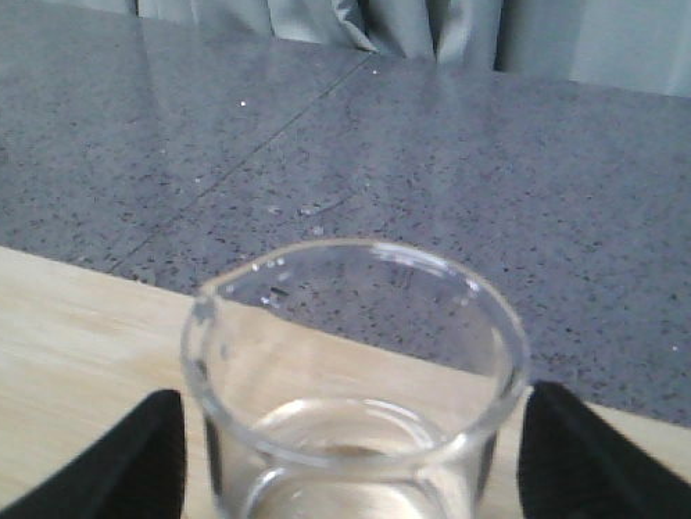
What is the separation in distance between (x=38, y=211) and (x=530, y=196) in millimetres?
211

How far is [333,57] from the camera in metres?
0.473

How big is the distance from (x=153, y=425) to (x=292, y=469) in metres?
0.021

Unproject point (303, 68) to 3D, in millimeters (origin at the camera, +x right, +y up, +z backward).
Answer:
(-28, 126, -450)

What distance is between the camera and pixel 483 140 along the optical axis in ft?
1.184

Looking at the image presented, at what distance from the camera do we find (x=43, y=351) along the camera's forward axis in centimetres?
18.3

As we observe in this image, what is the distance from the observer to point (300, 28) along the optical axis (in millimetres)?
507

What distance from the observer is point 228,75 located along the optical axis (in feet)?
1.414

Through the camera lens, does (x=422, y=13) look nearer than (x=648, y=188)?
No

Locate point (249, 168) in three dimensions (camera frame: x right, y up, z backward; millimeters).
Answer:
(-45, 43, -321)

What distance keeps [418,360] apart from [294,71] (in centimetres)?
30.7

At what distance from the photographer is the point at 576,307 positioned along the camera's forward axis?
9.33 inches

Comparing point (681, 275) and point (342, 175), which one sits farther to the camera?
point (342, 175)

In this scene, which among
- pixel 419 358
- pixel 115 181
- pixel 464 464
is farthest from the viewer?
pixel 115 181

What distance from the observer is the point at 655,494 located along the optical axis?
8.0 centimetres

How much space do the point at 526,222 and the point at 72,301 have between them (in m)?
0.180

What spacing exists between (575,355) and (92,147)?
0.244 m

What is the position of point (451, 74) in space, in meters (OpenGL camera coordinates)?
(0.071, 0.124, -0.452)

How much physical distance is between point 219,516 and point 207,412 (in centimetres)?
2.8

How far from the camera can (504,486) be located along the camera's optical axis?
0.149 meters

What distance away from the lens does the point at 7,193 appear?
0.292 m

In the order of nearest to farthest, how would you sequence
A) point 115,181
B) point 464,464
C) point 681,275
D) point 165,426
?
1. point 165,426
2. point 464,464
3. point 681,275
4. point 115,181

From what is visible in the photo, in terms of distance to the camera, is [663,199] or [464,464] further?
[663,199]
